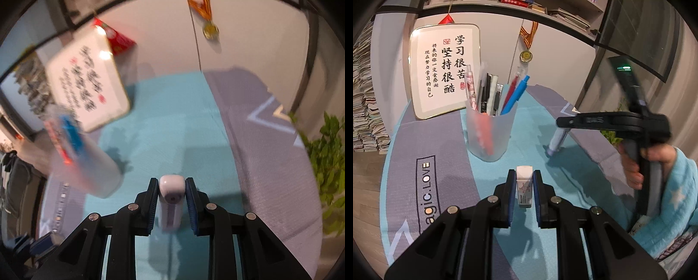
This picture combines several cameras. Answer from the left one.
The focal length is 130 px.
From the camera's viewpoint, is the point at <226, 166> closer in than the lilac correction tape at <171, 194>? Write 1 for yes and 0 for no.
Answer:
0
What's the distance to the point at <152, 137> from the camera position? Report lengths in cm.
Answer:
22.7 cm or so.
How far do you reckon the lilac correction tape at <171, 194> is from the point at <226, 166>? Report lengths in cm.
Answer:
Just about 10.0 cm.
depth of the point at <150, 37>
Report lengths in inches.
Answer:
Close to 14.7 in.
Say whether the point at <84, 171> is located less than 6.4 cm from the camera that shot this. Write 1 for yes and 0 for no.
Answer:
0
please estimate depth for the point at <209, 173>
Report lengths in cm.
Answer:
I'd estimate 17.0 cm.
